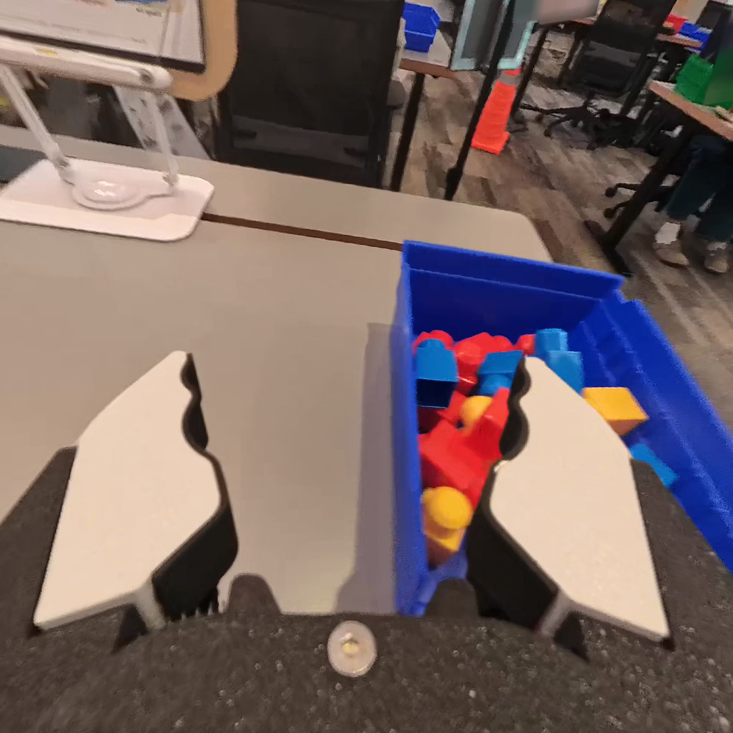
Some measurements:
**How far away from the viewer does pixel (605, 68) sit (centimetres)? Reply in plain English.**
I'd estimate 324.7 centimeters.

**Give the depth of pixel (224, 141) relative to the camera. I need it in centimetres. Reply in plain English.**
I'd say 117.1 centimeters.

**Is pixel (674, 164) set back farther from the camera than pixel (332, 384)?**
yes

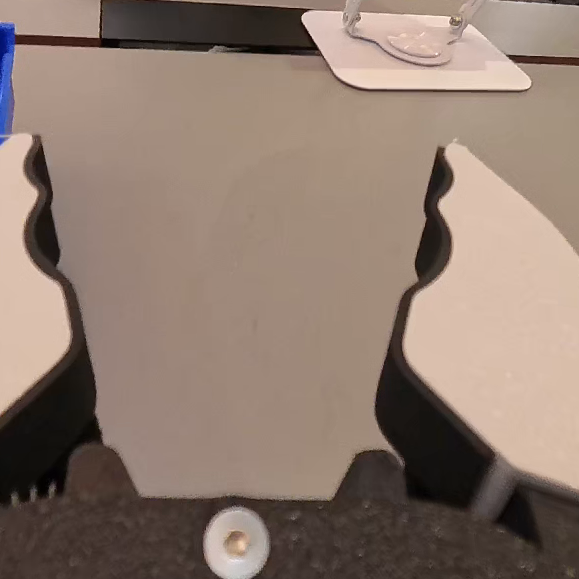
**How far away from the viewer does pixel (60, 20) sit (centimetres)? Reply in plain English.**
I'd estimate 47.7 centimeters.

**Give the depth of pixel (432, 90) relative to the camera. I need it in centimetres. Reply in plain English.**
I'd say 52.1 centimeters.

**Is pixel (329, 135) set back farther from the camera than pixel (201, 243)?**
yes

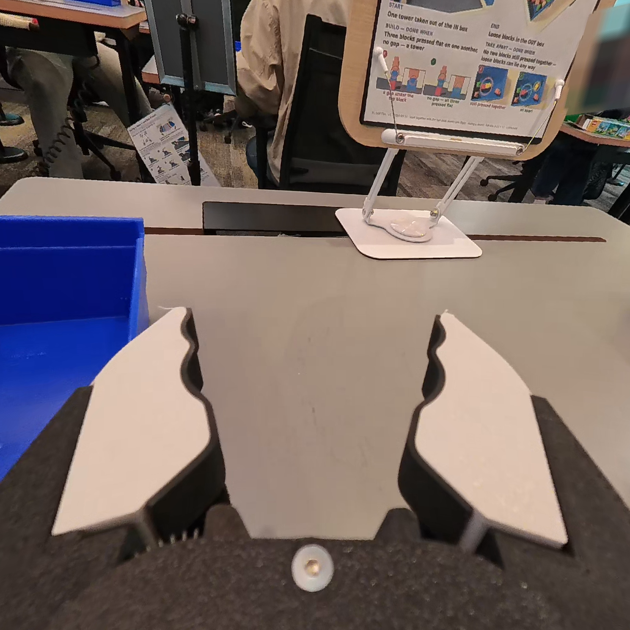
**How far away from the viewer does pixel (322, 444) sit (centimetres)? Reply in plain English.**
I'd estimate 27.4 centimeters.

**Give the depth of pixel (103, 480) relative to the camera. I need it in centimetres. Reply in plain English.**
I'd say 6.2 centimeters.

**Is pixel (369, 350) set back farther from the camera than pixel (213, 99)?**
no

